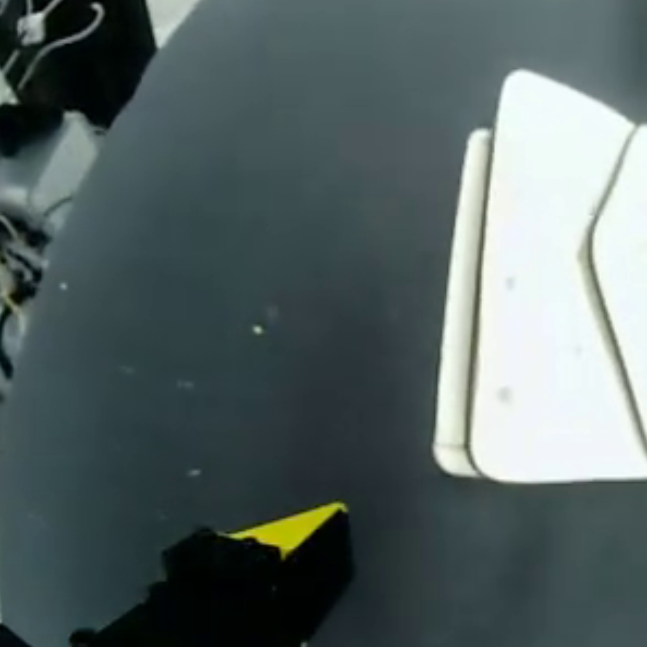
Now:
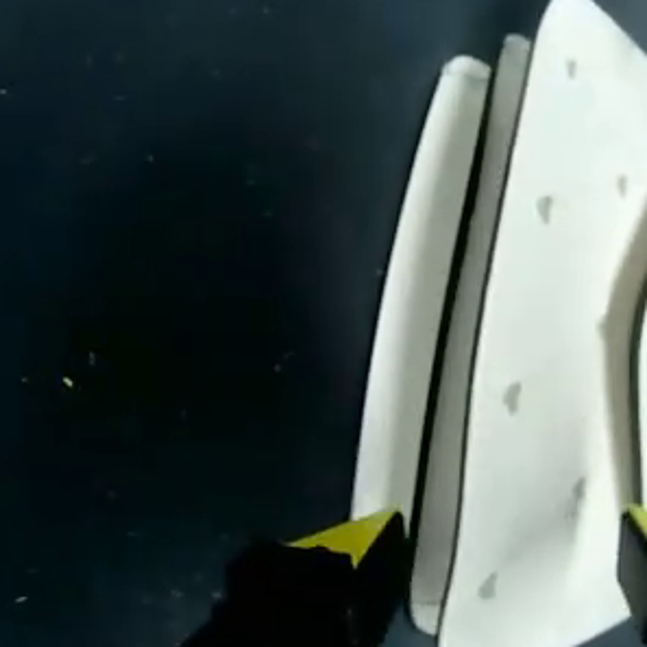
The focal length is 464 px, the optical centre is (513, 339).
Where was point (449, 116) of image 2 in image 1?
[480, 168]
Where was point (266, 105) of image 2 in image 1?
[366, 178]
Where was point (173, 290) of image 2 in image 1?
[324, 277]
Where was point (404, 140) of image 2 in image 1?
[453, 186]
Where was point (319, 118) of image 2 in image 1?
[399, 181]
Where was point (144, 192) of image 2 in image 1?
[302, 228]
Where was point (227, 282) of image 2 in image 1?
[357, 271]
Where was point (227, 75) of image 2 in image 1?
[340, 164]
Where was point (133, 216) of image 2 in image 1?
[297, 240]
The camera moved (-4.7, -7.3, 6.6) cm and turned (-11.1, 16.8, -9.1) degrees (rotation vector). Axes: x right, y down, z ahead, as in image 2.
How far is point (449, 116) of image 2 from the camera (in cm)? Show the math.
Match in image 1: (480, 168)
Lens distortion: too large to triangulate
Depth ~ 15.5 cm
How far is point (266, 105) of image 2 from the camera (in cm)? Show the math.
Match in image 1: (366, 178)
Lens distortion: too large to triangulate
Depth ~ 11.5 cm
